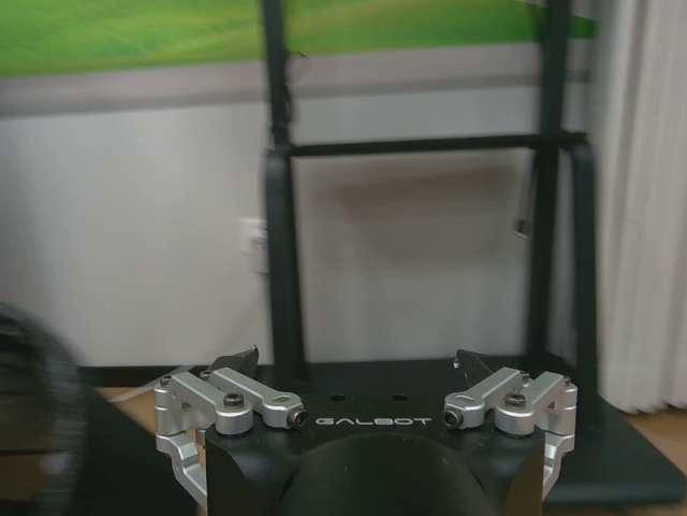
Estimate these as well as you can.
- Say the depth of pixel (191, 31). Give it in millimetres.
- 899 millimetres.
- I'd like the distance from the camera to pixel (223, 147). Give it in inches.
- 37.6 inches.
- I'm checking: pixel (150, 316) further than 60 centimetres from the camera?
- Yes.
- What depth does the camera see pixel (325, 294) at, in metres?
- 1.018 metres.
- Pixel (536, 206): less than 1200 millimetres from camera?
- Yes.
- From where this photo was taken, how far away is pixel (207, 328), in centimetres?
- 106.0 centimetres.
